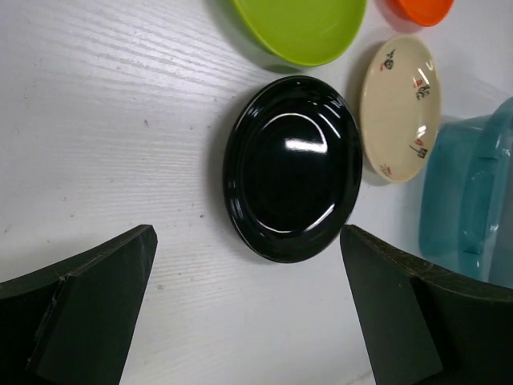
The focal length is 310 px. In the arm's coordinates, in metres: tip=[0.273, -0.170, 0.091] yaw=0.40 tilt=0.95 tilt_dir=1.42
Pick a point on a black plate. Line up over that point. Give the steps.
Black plate: at (292, 170)
Going straight down, the gripper lands at: (180, 208)
Gap right in the picture ≈ 0.098 m
Gap up in the picture ≈ 0.024 m
Picture right, in the arm's axes = (cos(yaw), sin(yaw)) = (cos(0.40), sin(0.40)) = (0.921, 0.389)
Picture up, in the arm's axes = (-sin(yaw), cos(yaw)) = (-0.389, 0.921)
Move = gap right × picture right + gap up × picture up = 0.098 × (0.921, 0.389) + 0.024 × (-0.389, 0.921) = (0.081, 0.060) m
New position = tip + move = (0.273, -0.170) + (0.081, 0.060) = (0.354, -0.110) m
Distance to move = √(0.081² + 0.060²) = 0.101 m
Lined up before the move (within 0.02 m)? 0.101 ≥ 0.02, so no
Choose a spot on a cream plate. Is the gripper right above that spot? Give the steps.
Cream plate: at (401, 95)
Going straight down, the gripper lands at: (180, 208)
Gap right in the picture ≈ 0.260 m
Gap up in the picture ≈ 0.102 m
Picture right, in the arm's axes = (cos(yaw), sin(yaw)) = (cos(0.40), sin(0.40)) = (0.921, 0.389)
Picture up, in the arm's axes = (-sin(yaw), cos(yaw)) = (-0.389, 0.921)
Move = gap right × picture right + gap up × picture up = 0.260 × (0.921, 0.389) + 0.102 × (-0.389, 0.921) = (0.200, 0.195) m
New position = tip + move = (0.273, -0.170) + (0.200, 0.195) = (0.473, 0.025) m
Distance to move = √(0.200² + 0.195²) = 0.279 m
Lined up (within 0.02 m)? 0.279 ≥ 0.02, so no
